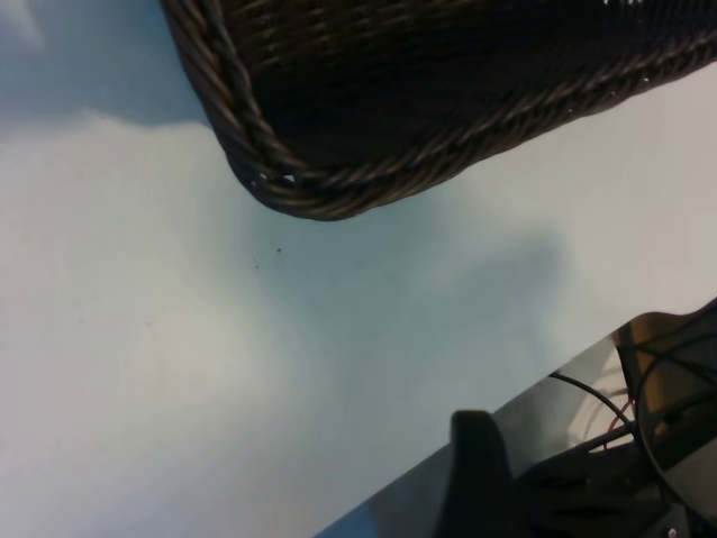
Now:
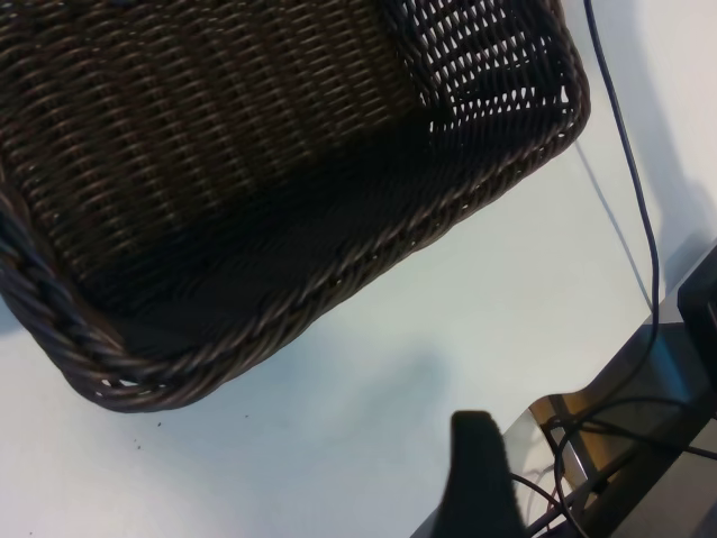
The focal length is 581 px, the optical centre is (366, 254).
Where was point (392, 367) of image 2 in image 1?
[504, 250]
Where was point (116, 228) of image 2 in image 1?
[273, 39]
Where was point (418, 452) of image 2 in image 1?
[510, 339]
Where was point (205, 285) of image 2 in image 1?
[349, 118]
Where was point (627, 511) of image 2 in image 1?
[700, 445]
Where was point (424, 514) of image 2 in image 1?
[501, 398]
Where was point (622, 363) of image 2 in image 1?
out of view
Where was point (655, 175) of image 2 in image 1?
out of view
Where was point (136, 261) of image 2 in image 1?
[286, 78]
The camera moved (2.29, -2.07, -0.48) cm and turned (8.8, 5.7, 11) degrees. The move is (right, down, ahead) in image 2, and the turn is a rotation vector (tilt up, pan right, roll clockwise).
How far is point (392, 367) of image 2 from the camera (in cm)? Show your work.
In image 1: (504, 250)
Lens distortion: small
Corrected for the turn = (504, 250) rotated by (-8.8, -5.7, -11) degrees = (450, 318)
Parallax in x = 450 − 392 = 58 px
Pixels from centre = 450 − 366 = 84 px
Depth = (focal length × move right − pixels from centre × move ahead) / parallax = (581 × 2.29 − 84 × (-0.48)) / 58 = (1330.49 − (-40.32)) / 58 = 1370.81 / 58 = 23.6 cm
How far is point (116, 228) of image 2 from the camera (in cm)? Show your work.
In image 1: (273, 39)
Lens distortion: small
Corrected for the turn = (273, 39) rotated by (-8.8, -5.7, -11) degrees = (187, 158)
Parallax in x = 187 − 116 = 71 px
Pixels from centre = 187 − 366 = -179 px
Depth = (focal length × move right − pixels from centre × move ahead) / parallax = (581 × 2.29 − (-179) × (-0.48)) / 71 = (1330.49 − 85.92) / 71 = 1244.57 / 71 = 17.5 cm
